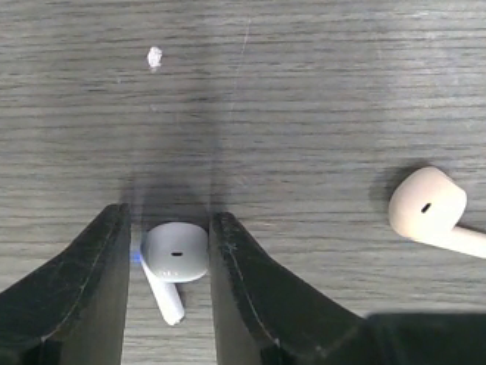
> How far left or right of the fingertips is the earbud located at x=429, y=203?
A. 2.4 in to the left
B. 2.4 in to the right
B
